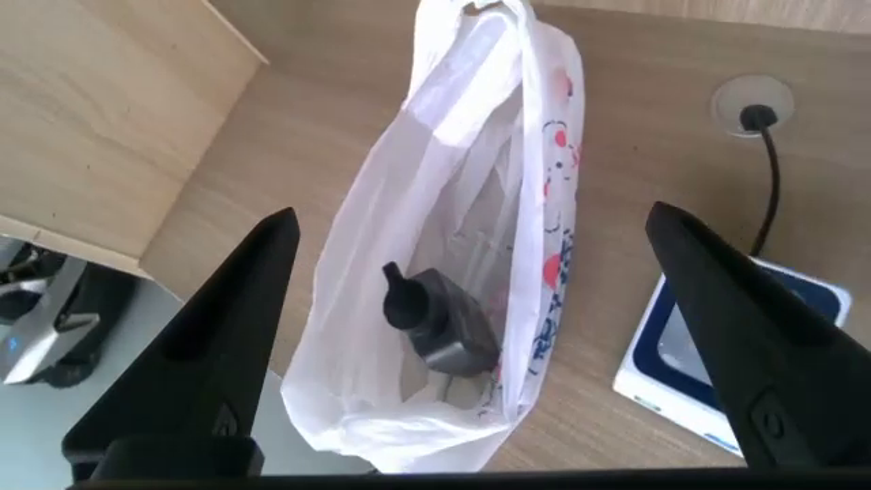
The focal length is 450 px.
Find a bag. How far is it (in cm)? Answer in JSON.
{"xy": [451, 177], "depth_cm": 42.6}
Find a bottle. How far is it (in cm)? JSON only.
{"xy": [441, 320], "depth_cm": 27.7}
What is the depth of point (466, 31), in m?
0.351
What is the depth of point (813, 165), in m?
0.332
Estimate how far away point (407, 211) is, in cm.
40.3
